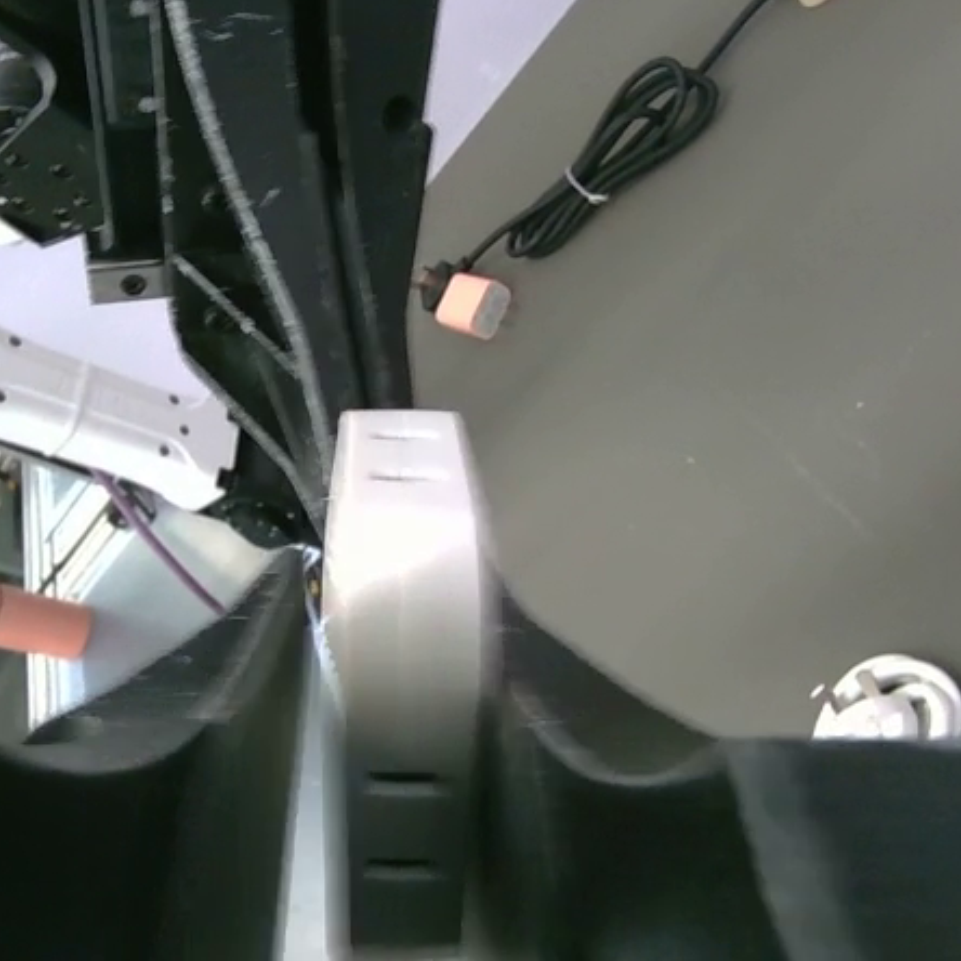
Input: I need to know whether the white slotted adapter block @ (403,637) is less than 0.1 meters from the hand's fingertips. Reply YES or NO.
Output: YES
